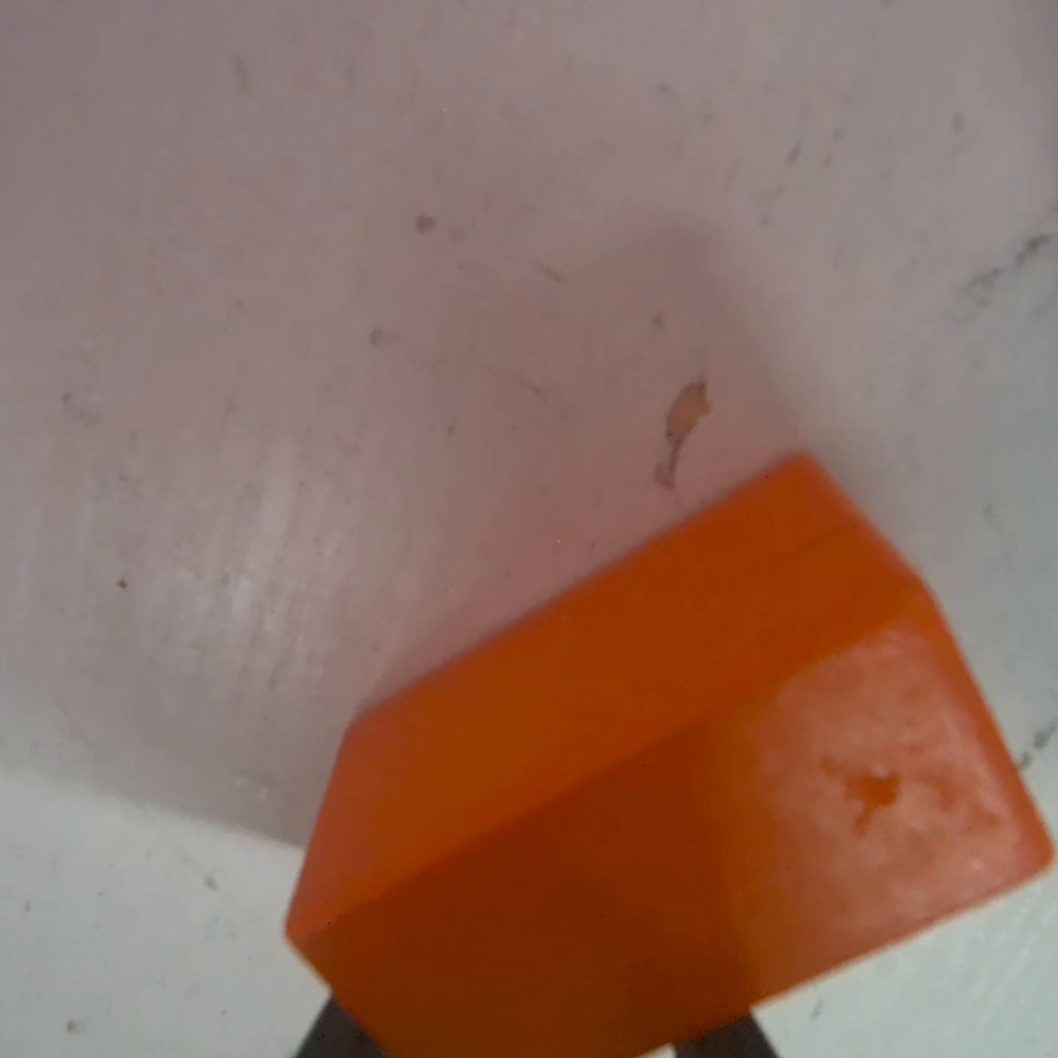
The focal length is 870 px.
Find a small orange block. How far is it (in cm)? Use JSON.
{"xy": [696, 787], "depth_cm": 7.2}
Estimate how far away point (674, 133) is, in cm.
7.9
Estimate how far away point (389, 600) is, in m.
0.097
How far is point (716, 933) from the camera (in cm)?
7.6
